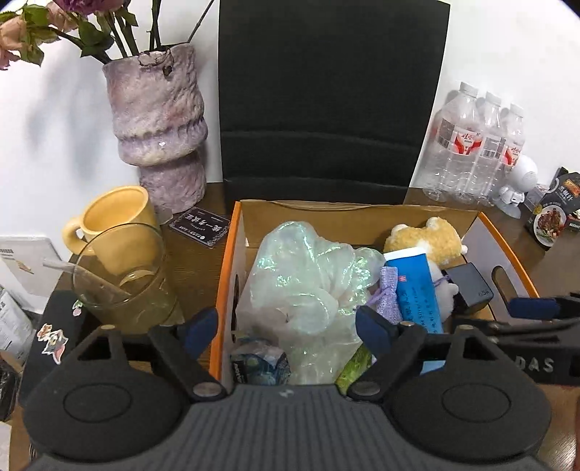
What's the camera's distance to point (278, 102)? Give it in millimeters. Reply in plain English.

Around 271 mm.

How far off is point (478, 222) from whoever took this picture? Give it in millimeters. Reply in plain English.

309 mm.

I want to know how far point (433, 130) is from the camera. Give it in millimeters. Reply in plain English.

I'd estimate 396 mm.

